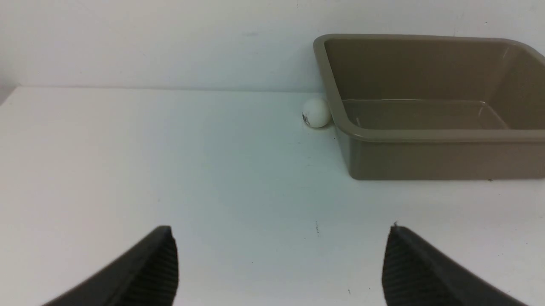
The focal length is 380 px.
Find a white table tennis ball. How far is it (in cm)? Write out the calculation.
Location: (316, 115)
Opposite edges: (311, 98), (320, 127)
Apparent size = √((320 − 311)² + (127 − 98)²) = 30 px
Real size ≈ 4.0 cm
Depth = focal length × real size ÷ apparent size = 380 × 4.0 ÷ 30 = 50.7 cm
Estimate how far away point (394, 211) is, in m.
0.42
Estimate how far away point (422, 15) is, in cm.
52.7
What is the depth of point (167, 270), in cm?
10.6
